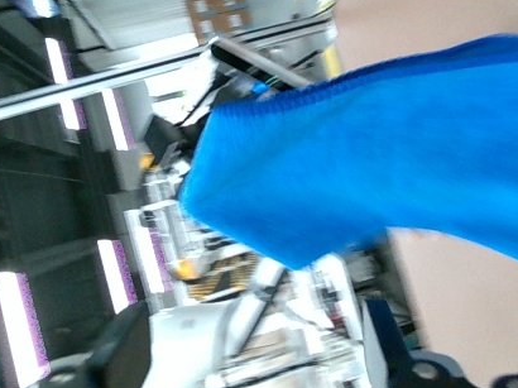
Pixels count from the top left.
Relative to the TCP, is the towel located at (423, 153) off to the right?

yes

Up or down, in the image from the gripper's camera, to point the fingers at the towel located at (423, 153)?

up

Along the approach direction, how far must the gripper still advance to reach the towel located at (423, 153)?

around 6.5 centimetres

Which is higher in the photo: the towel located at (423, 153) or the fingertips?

the towel located at (423, 153)

